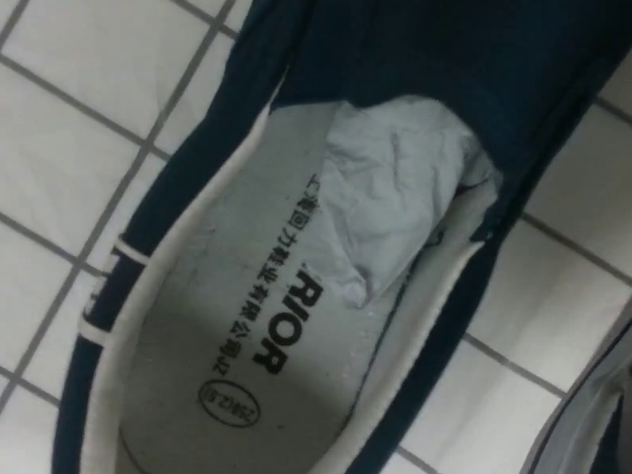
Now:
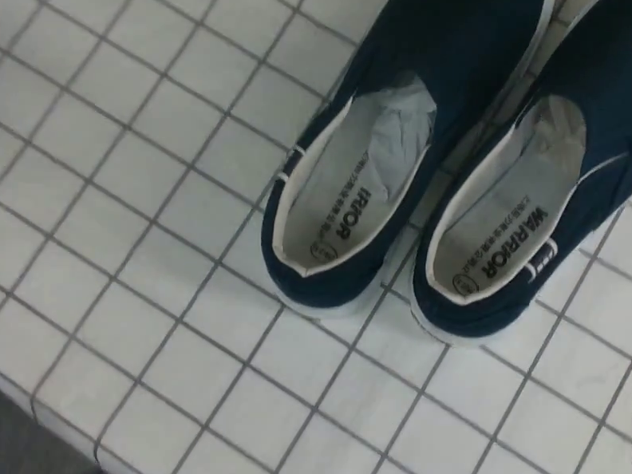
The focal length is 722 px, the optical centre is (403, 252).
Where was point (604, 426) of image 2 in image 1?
out of view
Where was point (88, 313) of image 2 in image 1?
out of view
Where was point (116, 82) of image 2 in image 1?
out of view
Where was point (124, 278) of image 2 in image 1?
out of view
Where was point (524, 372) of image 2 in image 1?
out of view
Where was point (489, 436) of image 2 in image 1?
out of view
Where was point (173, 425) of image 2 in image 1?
out of view
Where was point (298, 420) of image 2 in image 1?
out of view
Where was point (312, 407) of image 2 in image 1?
out of view
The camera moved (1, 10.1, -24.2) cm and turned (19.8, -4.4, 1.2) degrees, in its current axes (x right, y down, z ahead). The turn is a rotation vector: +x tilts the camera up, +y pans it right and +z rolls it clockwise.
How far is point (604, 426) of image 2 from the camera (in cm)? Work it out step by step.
Same point in image 1: out of view, so can't triangulate
Depth ~ 41.7 cm
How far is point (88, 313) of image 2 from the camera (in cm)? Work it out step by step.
Same point in image 1: out of view, so can't triangulate
Depth ~ 44.2 cm
